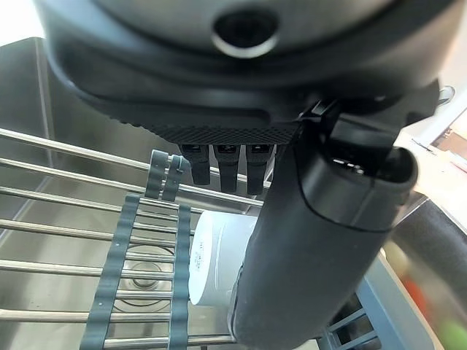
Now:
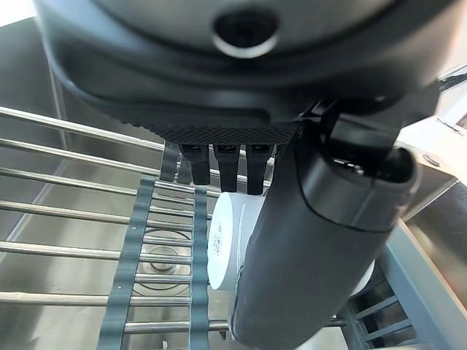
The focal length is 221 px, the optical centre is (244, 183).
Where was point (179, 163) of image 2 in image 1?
[164, 181]
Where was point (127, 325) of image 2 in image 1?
[106, 341]
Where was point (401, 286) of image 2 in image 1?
[368, 300]
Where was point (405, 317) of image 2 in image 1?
[371, 329]
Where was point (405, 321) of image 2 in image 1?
[371, 332]
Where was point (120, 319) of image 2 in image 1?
[100, 335]
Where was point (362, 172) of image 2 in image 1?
on the gripper
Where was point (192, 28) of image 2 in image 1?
on the gripper
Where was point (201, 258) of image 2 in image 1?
[183, 274]
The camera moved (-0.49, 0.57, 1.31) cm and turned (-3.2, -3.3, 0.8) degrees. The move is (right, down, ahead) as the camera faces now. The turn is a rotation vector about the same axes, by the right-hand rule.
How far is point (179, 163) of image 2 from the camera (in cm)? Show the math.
Same point in image 1: (164, 181)
Lens distortion: small
With the camera's turn undone = (164, 181) rotated by (3.2, 3.3, -0.8) degrees = (178, 170)
Disparity in y = 170 − 163 = 7 px, too small to triangulate
Depth by eye ≈ 21.5 cm
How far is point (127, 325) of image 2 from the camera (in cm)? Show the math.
Same point in image 1: (106, 341)
Lens distortion: small
With the camera's turn undone = (106, 341) rotated by (3.2, 3.3, -0.8) degrees = (130, 320)
Disparity in y = 320 − 325 = -5 px, too small to triangulate
Depth by eye ≈ 14.9 cm
